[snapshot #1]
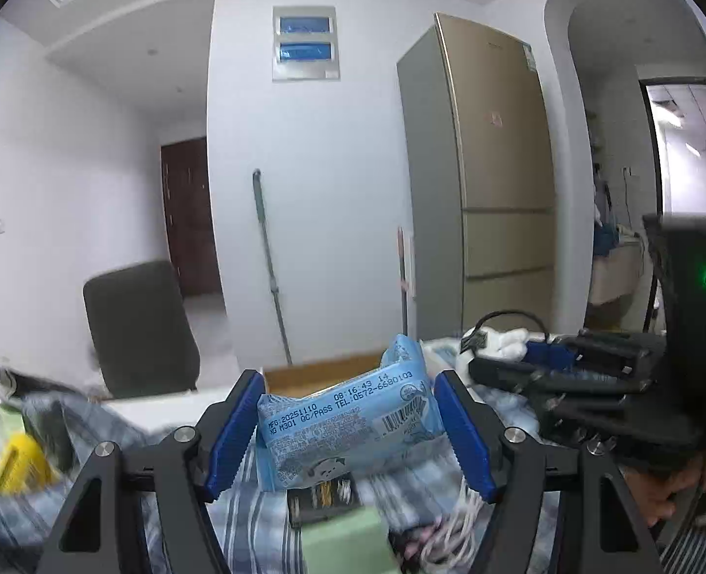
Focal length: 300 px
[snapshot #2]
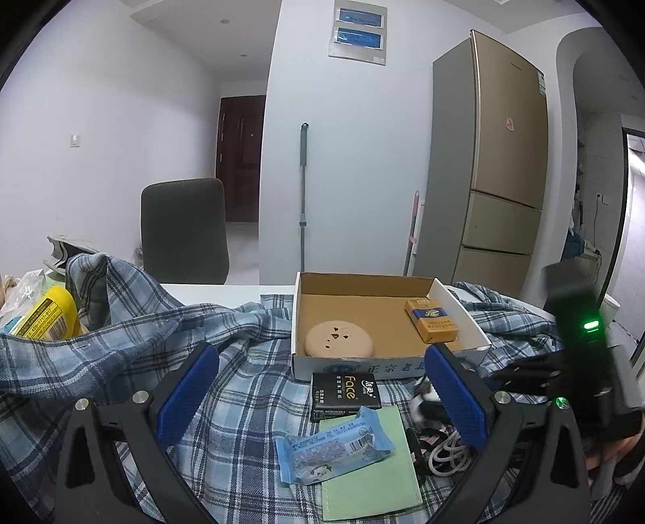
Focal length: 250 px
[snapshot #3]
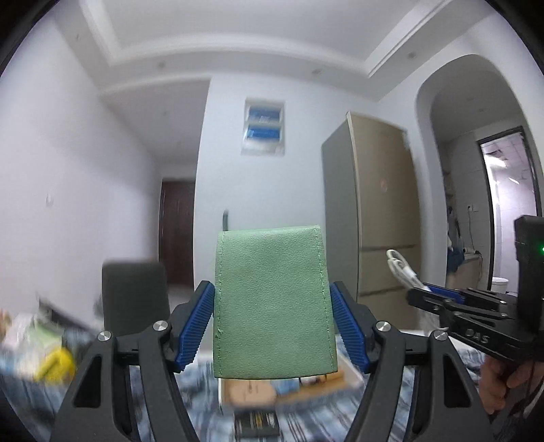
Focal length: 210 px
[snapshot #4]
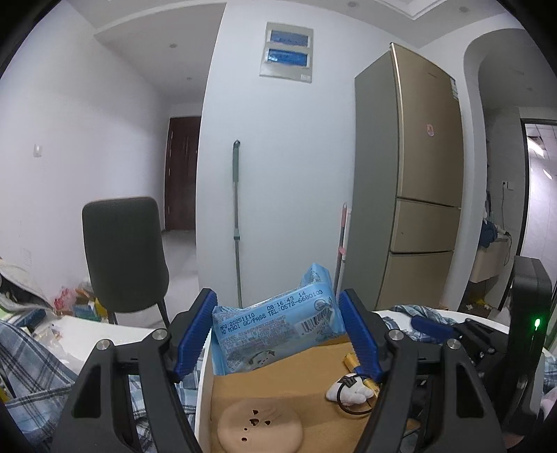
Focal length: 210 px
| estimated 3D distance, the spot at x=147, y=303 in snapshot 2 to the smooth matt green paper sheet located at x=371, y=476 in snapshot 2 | 0.26 m |
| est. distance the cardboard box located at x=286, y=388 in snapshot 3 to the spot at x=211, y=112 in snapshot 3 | 1.74 m |
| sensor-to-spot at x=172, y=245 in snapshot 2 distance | 0.86 m |
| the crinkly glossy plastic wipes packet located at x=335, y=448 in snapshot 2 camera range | 0.14 m |
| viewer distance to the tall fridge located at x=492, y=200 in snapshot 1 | 1.01 m |
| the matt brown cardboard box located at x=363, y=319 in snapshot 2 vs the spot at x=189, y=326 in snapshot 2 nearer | the spot at x=189, y=326 in snapshot 2 |
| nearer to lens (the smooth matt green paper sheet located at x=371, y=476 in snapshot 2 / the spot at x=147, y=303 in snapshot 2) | the smooth matt green paper sheet located at x=371, y=476 in snapshot 2 |
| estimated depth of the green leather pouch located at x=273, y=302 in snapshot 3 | 0.11 m |
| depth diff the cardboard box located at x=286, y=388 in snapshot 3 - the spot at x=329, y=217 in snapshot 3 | -1.17 m |
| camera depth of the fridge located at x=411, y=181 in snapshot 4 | 0.80 m |
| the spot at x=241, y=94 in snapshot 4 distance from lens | 1.07 m |
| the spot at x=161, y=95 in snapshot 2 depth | 1.61 m |
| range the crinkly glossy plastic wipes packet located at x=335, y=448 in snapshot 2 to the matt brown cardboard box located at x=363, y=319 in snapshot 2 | 0.23 m |
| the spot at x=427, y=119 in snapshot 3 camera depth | 1.31 m |
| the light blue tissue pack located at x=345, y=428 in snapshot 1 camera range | 0.10 m |
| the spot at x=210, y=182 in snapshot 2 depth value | 0.85 m |
